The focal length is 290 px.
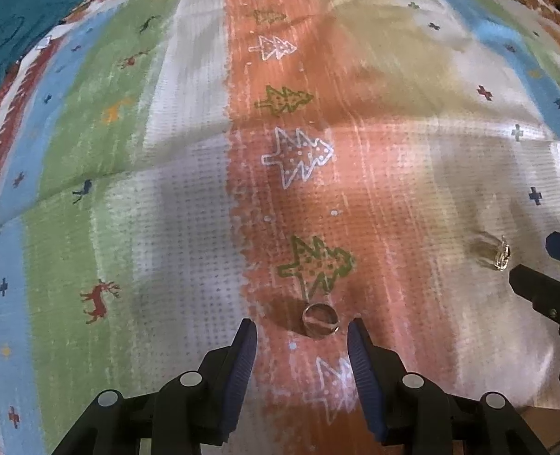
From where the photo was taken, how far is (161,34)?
0.243 m

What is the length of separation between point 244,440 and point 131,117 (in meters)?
0.239

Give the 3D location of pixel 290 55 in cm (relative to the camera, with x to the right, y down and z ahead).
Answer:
(0.7, -15.1, 21.6)

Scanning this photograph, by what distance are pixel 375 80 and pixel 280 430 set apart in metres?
0.250

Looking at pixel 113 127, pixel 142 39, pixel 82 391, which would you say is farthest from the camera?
pixel 142 39

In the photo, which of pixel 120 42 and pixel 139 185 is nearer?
pixel 139 185

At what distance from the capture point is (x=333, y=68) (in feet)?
0.683

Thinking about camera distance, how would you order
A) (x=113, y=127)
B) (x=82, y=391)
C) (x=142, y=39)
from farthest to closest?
(x=142, y=39)
(x=113, y=127)
(x=82, y=391)

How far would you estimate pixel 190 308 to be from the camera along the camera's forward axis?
14.5 centimetres

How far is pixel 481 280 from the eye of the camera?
0.147 metres

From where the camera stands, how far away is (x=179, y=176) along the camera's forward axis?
0.539 ft

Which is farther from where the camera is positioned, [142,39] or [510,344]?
[142,39]

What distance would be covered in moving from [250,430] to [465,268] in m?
0.159

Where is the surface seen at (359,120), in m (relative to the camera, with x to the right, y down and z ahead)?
(0.049, -0.070, 0.170)

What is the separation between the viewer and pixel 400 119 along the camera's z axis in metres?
0.171

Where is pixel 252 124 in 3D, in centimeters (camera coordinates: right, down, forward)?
(-1.8, -6.7, 17.6)

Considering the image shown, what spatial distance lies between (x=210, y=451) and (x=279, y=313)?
0.088 meters

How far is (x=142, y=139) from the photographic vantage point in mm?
188

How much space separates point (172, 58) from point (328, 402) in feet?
0.983

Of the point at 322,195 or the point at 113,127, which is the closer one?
the point at 322,195

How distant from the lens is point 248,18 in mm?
240

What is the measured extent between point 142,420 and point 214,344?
0.251 feet

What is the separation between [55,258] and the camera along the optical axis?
161mm
